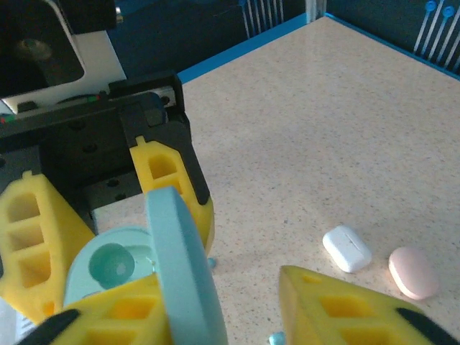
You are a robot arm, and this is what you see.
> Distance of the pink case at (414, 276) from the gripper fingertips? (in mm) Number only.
319
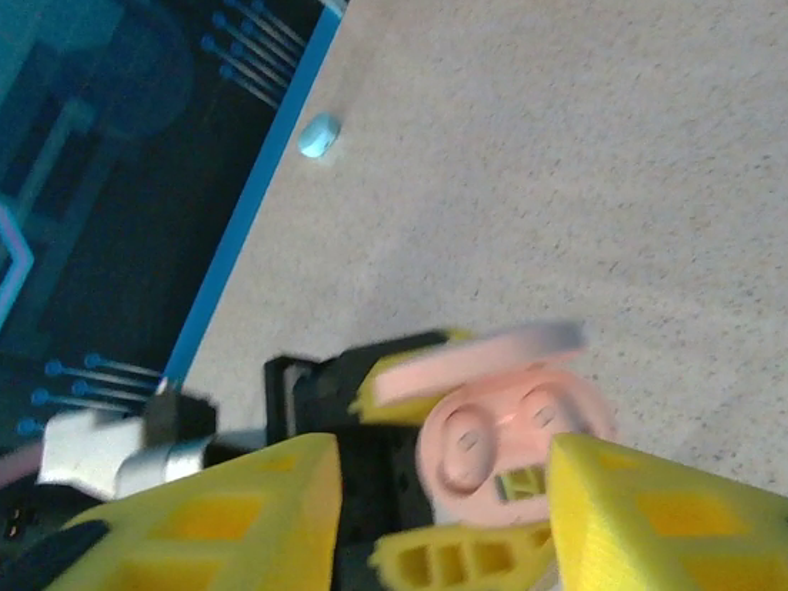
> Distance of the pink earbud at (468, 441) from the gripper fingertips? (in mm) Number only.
73
